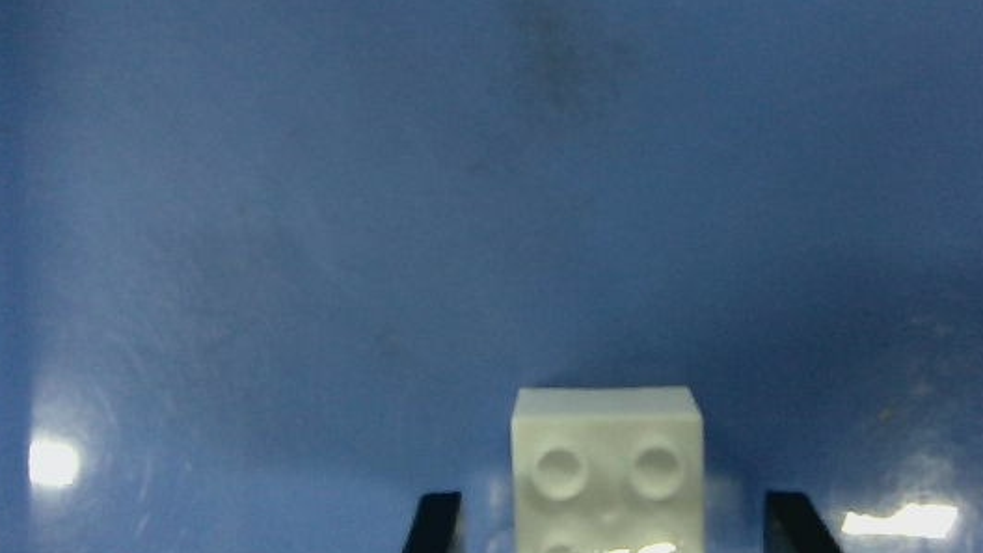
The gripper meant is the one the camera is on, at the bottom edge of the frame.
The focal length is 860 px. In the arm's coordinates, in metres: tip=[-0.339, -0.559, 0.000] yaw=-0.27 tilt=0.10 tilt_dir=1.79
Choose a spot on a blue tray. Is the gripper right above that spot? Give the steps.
Blue tray: at (393, 97)
Spot straight below the gripper: (621, 531)
Offset right in the picture ≈ -0.041 m
Offset up in the picture ≈ 0.082 m
Picture right, in the arm's axes = (cos(yaw), sin(yaw)) = (cos(-0.27), sin(-0.27)) = (0.964, -0.267)
Picture up, in the arm's axes = (-sin(yaw), cos(yaw)) = (0.267, 0.964)
Move = offset right × picture right + offset up × picture up = -0.041 × (0.964, -0.267) + 0.082 × (0.267, 0.964) = (-0.018, 0.090) m
New position = tip + move = (-0.339, -0.559) + (-0.018, 0.090) = (-0.357, -0.469) m
Length of the move = √((-0.018)² + 0.090²) = 0.092 m
Lined up (within 0.02 m)? 0.092 ≥ 0.02, so no
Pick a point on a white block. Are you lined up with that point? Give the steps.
White block: at (605, 458)
Spot straight below the gripper: (621, 531)
Offset right in the picture ≈ -0.003 m
Offset up in the picture ≈ 0.017 m
Picture right, in the arm's axes = (cos(yaw), sin(yaw)) = (cos(-0.27), sin(-0.27)) = (0.964, -0.267)
Picture up, in the arm's axes = (-sin(yaw), cos(yaw)) = (0.267, 0.964)
Move = offset right × picture right + offset up × picture up = -0.003 × (0.964, -0.267) + 0.017 × (0.267, 0.964) = (0.002, 0.017) m
New position = tip + move = (-0.339, -0.559) + (0.002, 0.017) = (-0.337, -0.542) m
Length of the move = √(0.002² + 0.017²) = 0.017 m
Lined up (within 0.02 m)? 0.017 < 0.02, so yes
